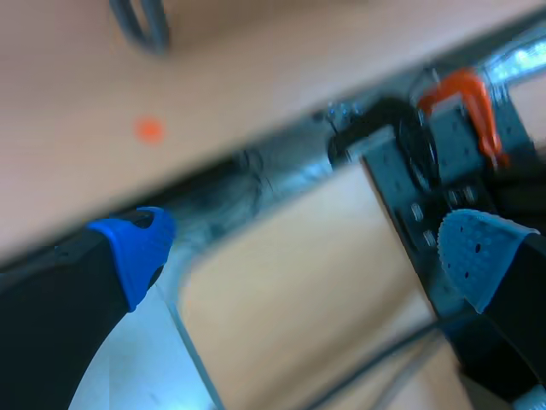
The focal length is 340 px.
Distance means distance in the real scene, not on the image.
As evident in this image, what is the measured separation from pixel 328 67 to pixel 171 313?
0.31 metres

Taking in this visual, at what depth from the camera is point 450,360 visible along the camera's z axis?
0.36 meters

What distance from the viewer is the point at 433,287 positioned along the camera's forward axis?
0.35m

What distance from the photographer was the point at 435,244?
1.122ft

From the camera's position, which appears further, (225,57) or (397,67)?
(397,67)

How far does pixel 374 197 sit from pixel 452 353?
7.39 inches

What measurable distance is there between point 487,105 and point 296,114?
7.83 inches

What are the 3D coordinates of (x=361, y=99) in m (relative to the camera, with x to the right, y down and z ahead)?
(0.096, -0.126, 0.376)

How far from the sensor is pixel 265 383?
1.074 feet

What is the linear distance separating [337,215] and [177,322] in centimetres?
19.0

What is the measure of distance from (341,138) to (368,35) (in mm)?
129

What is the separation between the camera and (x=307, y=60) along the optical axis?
1.214 feet

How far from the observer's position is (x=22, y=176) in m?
0.32

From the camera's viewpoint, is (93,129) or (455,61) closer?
(93,129)

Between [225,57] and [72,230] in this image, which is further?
[225,57]

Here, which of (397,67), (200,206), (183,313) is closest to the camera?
(183,313)

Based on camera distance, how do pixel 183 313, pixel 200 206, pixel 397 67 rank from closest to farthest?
1. pixel 183 313
2. pixel 200 206
3. pixel 397 67

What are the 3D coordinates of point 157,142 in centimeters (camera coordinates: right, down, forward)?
(-12.1, -7.1, 34.2)

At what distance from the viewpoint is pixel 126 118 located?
1.110 feet

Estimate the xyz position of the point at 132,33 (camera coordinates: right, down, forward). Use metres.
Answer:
(-0.134, -0.166, 0.310)

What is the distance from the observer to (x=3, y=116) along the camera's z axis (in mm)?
321

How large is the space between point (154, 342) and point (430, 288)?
0.29m

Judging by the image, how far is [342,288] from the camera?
34.4 cm
